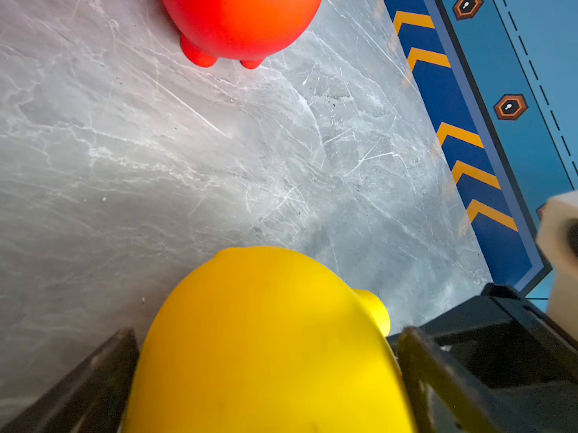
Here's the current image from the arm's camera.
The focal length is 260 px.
Lining up the fingers on the red piggy bank means moving them 0.6 inches to the left and 4.2 inches up.
The red piggy bank lies at roughly 5.7 inches from the camera.
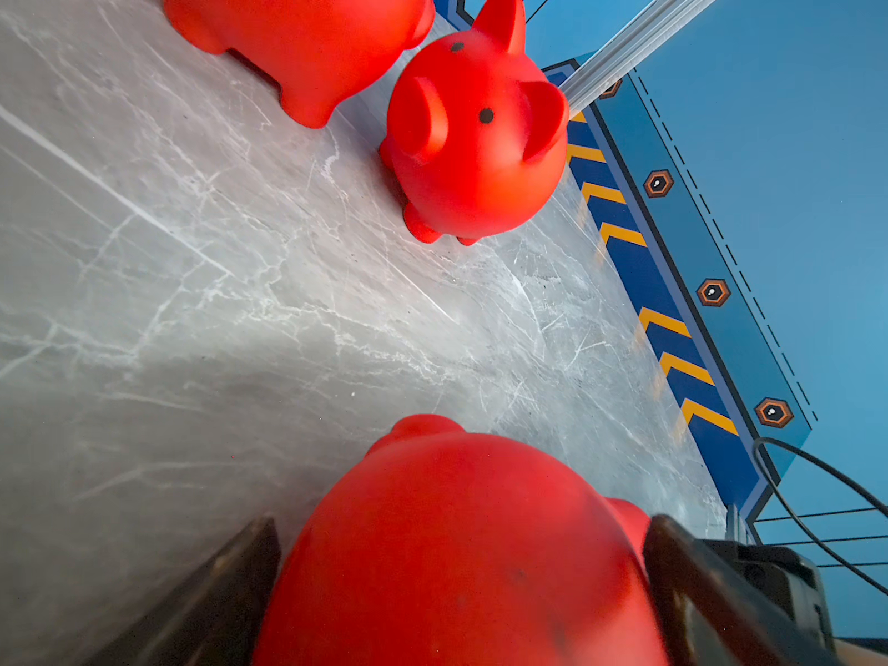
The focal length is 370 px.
Lining up the fingers on the gripped red piggy bank @ (473, 149) means moving them 0.2 inches to the right and 3.1 inches up.
The gripped red piggy bank @ (473, 149) lies at roughly 7.1 inches from the camera.
